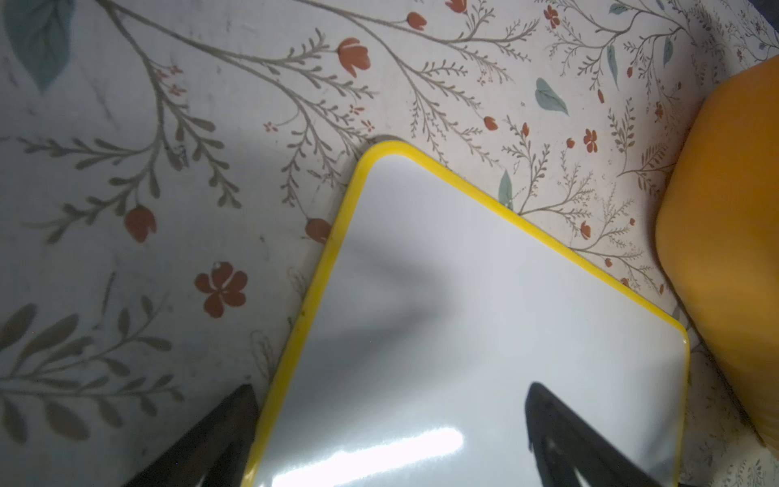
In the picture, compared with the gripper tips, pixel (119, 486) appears lower.
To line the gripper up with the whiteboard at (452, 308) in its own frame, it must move 0.1 centimetres up.
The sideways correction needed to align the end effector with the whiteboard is 3.1 centimetres to the right.
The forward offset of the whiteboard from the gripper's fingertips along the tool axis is 4.3 centimetres.
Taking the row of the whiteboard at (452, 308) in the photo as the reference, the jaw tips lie below it.
